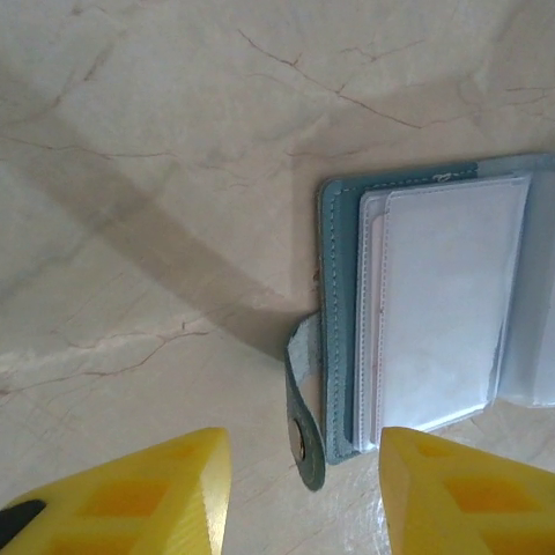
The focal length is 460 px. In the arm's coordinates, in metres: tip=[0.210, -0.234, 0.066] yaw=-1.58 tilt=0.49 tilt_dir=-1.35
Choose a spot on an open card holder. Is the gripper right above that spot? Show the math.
Open card holder: at (457, 312)
Where the gripper would land: (225, 347)
Offset right in the picture ≈ 0.079 m
Offset up in the picture ≈ 0.000 m
Picture right, in the arm's axes = (cos(yaw), sin(yaw)) = (cos(-1.58), sin(-1.58)) = (-0.009, -1.000)
Picture up, in the arm's axes = (-sin(yaw), cos(yaw)) = (1.000, -0.009)
Move = offset right × picture right + offset up × picture up = 0.079 × (-0.009, -1.000) + 0.000 × (1.000, -0.009) = (-0.001, -0.079) m
Target = tip + move = (0.210, -0.234) + (-0.001, -0.079) = (0.209, -0.313) m
Length of the move = √((-0.001)² + (-0.079)²) = 0.079 m
Lined up (within 0.02 m)? 0.079 ≥ 0.02, so no
